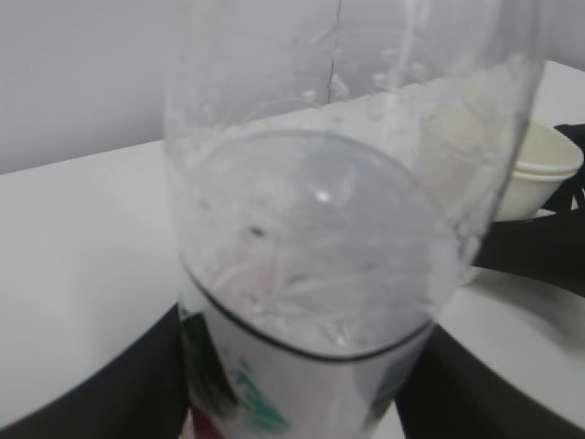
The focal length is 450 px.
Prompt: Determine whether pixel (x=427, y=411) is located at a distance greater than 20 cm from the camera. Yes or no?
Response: no

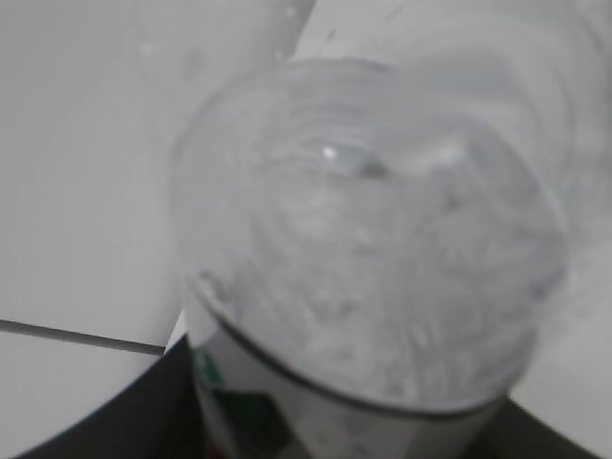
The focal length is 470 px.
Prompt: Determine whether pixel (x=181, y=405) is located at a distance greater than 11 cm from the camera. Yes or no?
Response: no

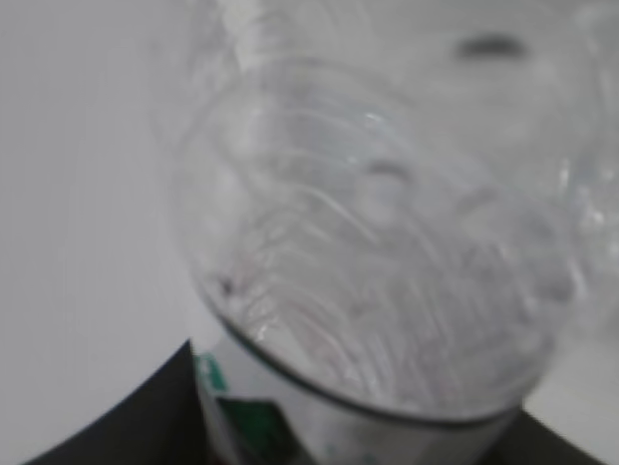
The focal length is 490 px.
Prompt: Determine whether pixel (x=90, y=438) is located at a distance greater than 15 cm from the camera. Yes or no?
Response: no

